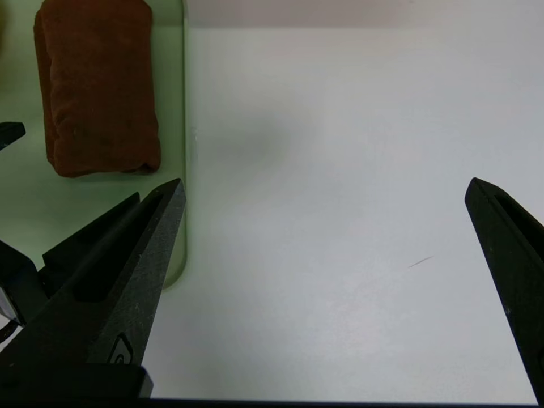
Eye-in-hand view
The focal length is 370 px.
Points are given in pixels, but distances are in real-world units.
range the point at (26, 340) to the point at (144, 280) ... 27 mm
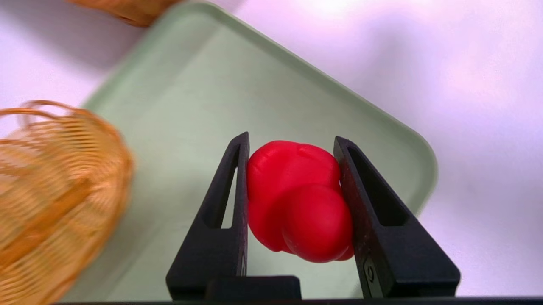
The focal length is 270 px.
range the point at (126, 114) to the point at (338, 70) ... 191 mm
